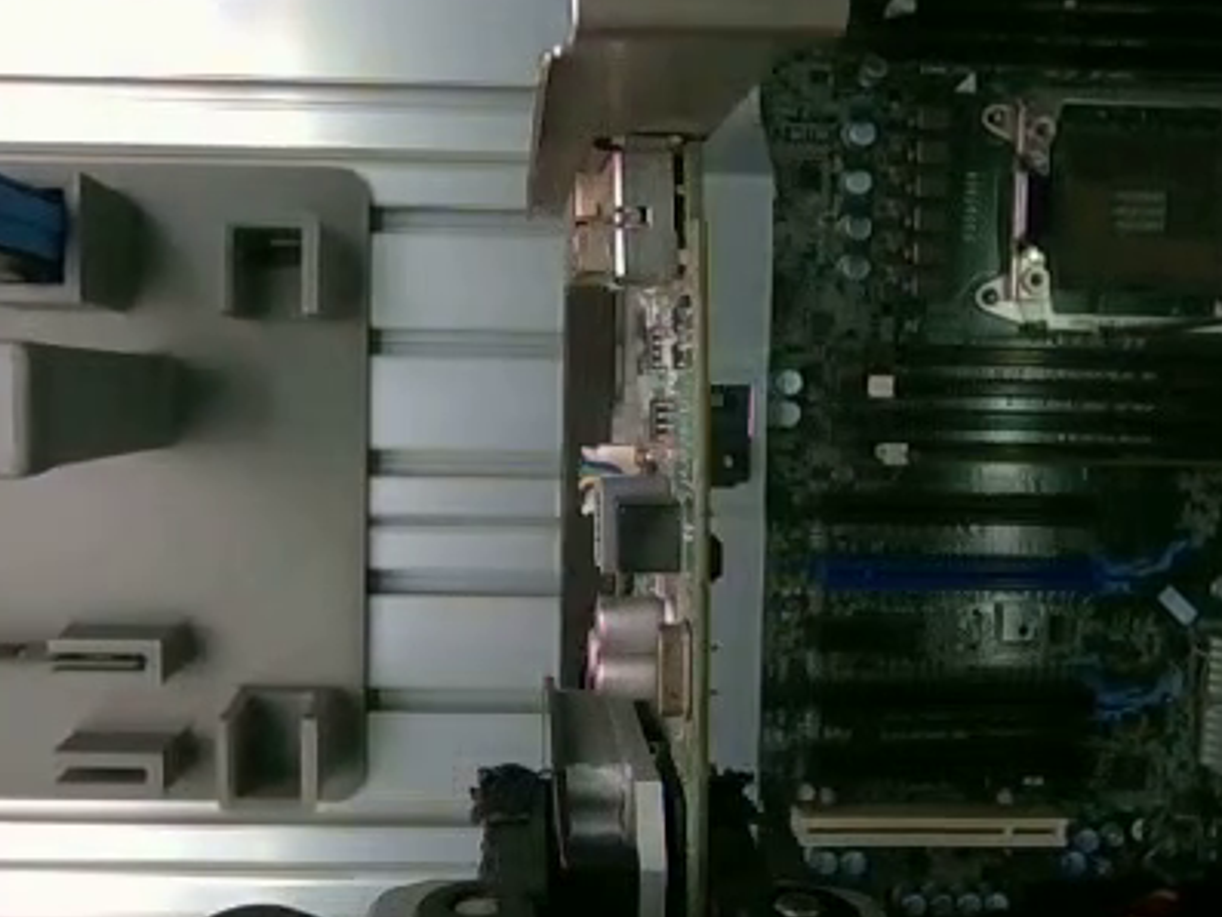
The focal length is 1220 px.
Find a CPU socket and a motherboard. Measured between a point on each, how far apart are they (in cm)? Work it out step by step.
CPU socket: at (1137, 183), depth: about 38.0 cm
Motherboard: at (1149, 589), depth: about 39.1 cm
Gap across the image: about 13.0 cm
Depth gap = 39.1 - 38.0 = 1.1 cm
Total distance = sqrt(gap across the image^2 + depth gap^2) = sqrt(13.0^2 + 1.1^2) = 13.0 cm
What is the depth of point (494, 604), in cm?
40.8
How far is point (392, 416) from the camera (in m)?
0.403
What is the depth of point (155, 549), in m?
0.399
